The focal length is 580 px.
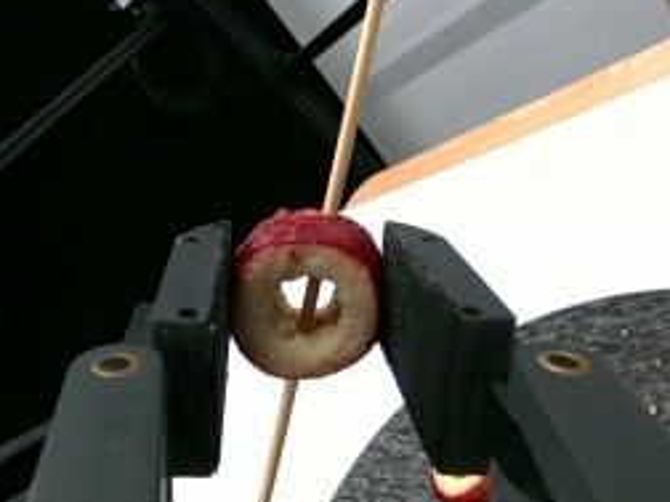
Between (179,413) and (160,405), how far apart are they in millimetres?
14

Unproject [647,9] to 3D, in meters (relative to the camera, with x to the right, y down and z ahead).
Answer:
(0.625, -0.491, 1.244)

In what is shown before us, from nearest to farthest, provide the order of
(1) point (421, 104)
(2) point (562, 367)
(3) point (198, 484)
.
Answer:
(2) point (562, 367)
(3) point (198, 484)
(1) point (421, 104)

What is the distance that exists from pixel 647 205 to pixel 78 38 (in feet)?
4.275

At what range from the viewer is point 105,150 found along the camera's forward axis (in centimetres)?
126.1

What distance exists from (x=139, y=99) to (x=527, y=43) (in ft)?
2.997

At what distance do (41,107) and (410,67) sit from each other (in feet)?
3.037

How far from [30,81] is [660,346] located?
4.265ft

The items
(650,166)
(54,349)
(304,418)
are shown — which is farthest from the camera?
(54,349)

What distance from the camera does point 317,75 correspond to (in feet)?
5.064

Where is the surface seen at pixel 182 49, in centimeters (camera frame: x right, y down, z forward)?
(-38.0, -50.1, 138.7)

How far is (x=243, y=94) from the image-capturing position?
1.465m

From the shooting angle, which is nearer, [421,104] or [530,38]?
[530,38]

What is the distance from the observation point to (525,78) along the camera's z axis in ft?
4.733

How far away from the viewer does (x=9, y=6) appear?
3.826ft

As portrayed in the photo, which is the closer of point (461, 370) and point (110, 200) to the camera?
point (461, 370)

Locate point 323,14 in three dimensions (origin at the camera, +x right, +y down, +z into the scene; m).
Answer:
(-0.036, -0.624, 1.520)

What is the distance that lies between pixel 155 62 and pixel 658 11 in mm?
1089

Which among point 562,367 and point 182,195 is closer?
point 562,367

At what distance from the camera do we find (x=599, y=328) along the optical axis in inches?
8.82

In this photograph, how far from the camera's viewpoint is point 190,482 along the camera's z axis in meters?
0.407

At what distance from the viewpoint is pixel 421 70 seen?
1541mm

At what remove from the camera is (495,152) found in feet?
1.486
